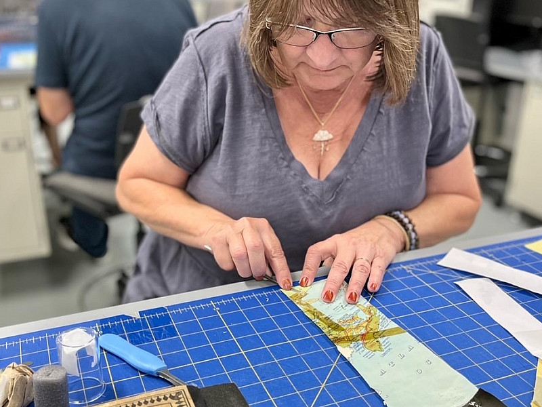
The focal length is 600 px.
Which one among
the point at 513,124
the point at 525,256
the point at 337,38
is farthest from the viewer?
the point at 513,124

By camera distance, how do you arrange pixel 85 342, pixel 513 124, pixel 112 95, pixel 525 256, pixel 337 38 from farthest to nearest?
pixel 513 124
pixel 112 95
pixel 525 256
pixel 337 38
pixel 85 342

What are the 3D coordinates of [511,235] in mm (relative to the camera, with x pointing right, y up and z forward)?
(462, -62, 1160)

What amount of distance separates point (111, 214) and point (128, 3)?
703 mm

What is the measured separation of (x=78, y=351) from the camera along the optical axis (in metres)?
0.75

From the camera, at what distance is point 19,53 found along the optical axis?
8.31 feet

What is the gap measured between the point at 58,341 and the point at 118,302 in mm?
1567

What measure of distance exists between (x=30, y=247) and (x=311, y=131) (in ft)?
5.63

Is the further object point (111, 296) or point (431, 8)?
point (431, 8)

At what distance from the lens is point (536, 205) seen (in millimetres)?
2960

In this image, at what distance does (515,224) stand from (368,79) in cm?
225

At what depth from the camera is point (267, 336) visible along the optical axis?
84cm

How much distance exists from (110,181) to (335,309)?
49.1 inches

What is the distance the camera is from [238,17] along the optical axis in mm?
1080

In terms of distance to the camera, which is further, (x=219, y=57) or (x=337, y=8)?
(x=219, y=57)

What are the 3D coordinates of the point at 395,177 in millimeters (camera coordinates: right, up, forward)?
(234, 49, 1130)

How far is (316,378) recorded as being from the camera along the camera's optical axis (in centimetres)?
76

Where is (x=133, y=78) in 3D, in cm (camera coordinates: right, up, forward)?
(-47, 43, 205)

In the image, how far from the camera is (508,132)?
12.6 ft

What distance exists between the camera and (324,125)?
112cm

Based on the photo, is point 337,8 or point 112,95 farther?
point 112,95

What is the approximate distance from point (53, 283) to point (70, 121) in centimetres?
193

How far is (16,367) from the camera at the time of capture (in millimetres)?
711
